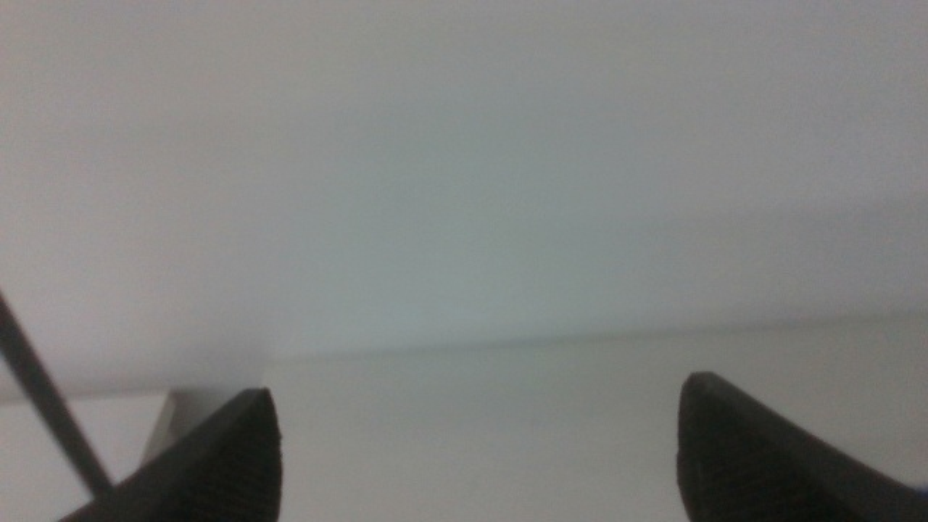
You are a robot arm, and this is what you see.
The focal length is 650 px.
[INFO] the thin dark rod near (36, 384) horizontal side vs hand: Left.
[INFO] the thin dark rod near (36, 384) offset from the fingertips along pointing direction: 27.8 cm.
